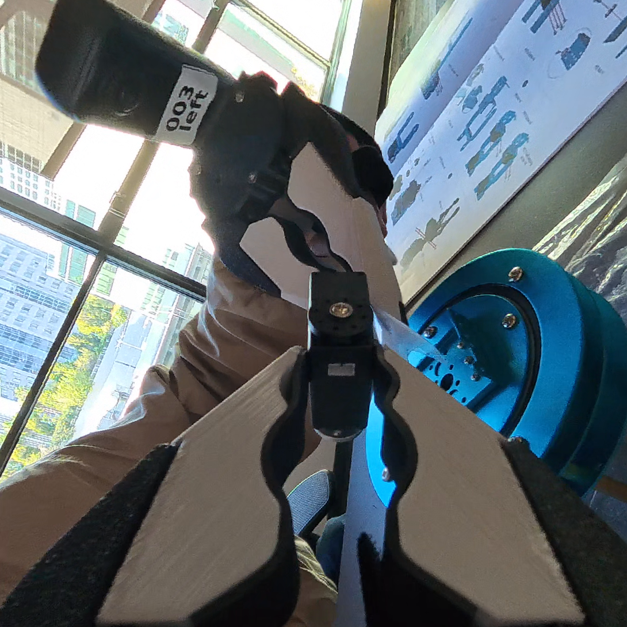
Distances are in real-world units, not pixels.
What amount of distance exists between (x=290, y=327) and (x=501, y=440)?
1.045 feet

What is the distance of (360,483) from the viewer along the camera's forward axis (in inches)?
13.88

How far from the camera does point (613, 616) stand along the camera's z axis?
5.4cm

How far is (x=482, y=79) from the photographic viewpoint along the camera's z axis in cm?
44.9

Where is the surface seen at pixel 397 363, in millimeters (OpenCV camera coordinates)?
(23, 15, 120)

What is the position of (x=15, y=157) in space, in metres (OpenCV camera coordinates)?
(-1.206, -0.594, 2.154)

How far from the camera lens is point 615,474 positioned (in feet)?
0.585

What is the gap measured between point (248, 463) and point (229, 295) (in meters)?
0.337

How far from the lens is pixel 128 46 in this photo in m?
0.212

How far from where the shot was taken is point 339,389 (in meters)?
0.140

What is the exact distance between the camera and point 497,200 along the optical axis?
0.355 meters

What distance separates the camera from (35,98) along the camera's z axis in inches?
90.21

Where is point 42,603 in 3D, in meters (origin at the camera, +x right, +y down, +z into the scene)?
(-0.038, 0.041, 0.061)

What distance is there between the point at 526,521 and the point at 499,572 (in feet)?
0.039

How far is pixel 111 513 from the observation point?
76 mm
